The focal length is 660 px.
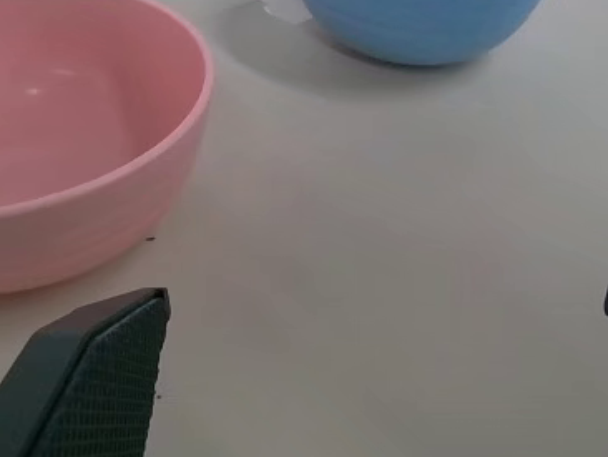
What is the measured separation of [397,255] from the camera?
0.224 m

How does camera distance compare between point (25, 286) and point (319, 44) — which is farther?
point (319, 44)

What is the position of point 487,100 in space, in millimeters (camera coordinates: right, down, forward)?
(83, -58, 296)

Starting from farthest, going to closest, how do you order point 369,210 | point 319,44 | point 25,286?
point 319,44, point 369,210, point 25,286

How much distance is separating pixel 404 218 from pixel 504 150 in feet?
0.208

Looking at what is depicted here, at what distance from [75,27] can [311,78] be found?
4.07 inches

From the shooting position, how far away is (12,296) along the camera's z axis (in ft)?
0.643

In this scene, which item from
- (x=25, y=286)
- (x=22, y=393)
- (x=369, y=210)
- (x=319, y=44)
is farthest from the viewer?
(x=319, y=44)

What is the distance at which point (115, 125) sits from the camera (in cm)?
25.4

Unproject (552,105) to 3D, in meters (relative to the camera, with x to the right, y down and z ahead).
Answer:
(0.113, -0.056, 0.295)

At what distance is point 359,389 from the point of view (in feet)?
0.599

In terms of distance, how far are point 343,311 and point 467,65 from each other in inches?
6.57

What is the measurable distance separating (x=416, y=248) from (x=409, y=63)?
0.116 metres

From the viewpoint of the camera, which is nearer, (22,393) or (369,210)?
(22,393)

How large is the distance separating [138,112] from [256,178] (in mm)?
51

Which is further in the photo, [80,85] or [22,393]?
[80,85]

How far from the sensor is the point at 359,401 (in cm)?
17.9

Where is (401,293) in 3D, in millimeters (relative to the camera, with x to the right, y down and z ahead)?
(32, 21, 211)

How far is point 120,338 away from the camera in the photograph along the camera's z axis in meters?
0.082

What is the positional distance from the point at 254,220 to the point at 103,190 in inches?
2.84

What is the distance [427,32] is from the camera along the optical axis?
0.286 meters

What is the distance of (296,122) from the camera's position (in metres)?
0.277

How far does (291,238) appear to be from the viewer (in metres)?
0.227
